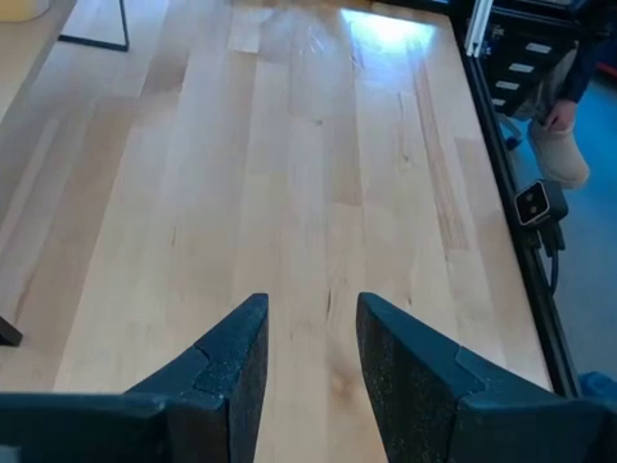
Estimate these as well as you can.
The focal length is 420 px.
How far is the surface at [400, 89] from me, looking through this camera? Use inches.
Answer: around 25.0 in
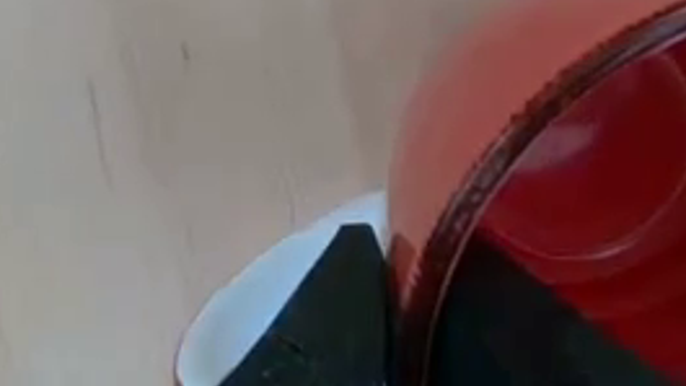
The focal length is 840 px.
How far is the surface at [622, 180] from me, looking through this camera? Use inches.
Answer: around 6.3 in
